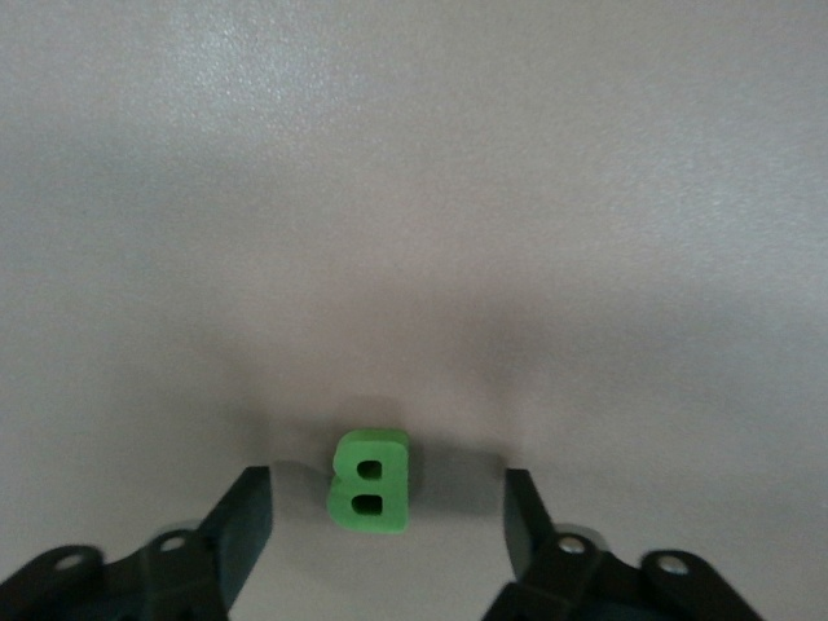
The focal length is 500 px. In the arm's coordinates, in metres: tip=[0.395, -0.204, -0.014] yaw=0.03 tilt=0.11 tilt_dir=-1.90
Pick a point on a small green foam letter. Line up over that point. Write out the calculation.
Small green foam letter: at (369, 488)
Where the gripper would land: (386, 505)
Error right in the picture ≈ -0.004 m
Error up in the picture ≈ 0.014 m
Picture right, in the arm's axes = (cos(yaw), sin(yaw)) = (cos(0.03), sin(0.03)) = (1.000, 0.030)
Picture up, in the arm's axes = (-sin(yaw), cos(yaw)) = (-0.030, 1.000)
Move = error right × picture right + error up × picture up = -0.004 × (1.000, 0.030) + 0.014 × (-0.030, 1.000) = (-0.004, 0.014) m
Goal = tip + move = (0.395, -0.204) + (-0.004, 0.014) = (0.391, -0.190) m
Distance to move = √((-0.004)² + 0.014²) = 0.015 m
Lined up already (within 0.02 m)? 0.015 < 0.02, so yes
